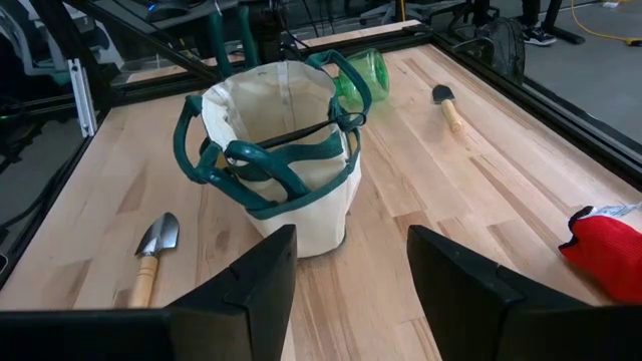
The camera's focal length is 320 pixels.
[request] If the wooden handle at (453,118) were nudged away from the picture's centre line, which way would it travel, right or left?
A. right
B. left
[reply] A
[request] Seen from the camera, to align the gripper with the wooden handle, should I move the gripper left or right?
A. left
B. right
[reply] B
